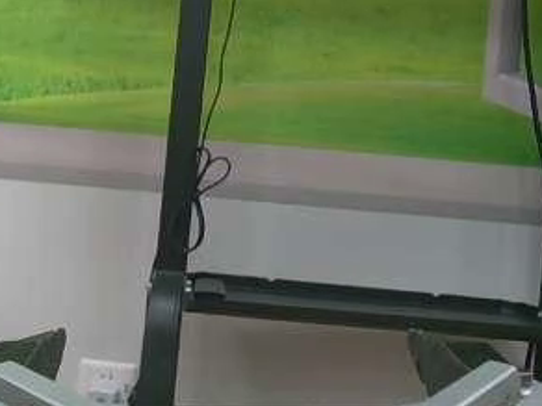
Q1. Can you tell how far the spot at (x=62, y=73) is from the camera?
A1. 106.4 cm

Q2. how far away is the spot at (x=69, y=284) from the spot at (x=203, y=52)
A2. 40.5 cm

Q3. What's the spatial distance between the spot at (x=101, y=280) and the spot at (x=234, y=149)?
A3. 28.0 cm

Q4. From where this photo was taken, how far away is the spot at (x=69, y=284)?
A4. 107.0 cm

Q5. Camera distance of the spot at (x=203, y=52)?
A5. 93.7 cm

